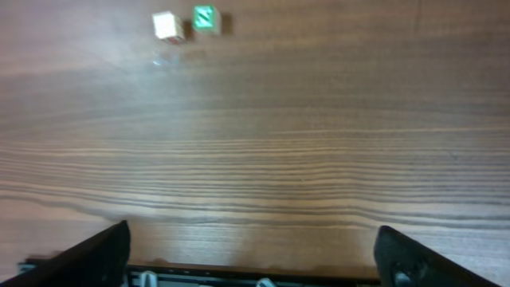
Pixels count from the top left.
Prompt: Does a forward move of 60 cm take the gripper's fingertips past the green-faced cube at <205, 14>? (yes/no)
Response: yes

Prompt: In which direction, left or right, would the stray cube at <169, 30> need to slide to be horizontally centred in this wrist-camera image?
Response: right

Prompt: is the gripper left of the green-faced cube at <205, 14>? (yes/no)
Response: no

